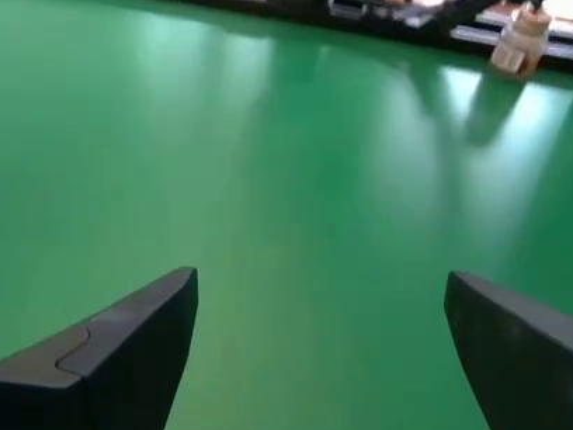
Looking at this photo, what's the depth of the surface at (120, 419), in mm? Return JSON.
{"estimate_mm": 71}
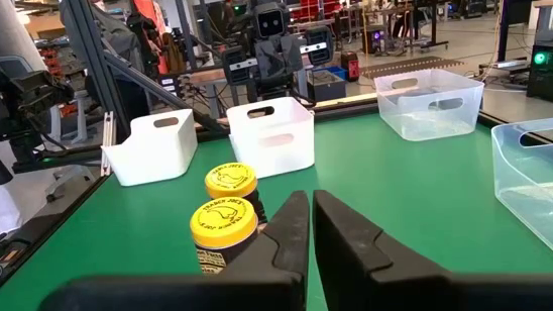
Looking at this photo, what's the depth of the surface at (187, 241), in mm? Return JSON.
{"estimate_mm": 439}
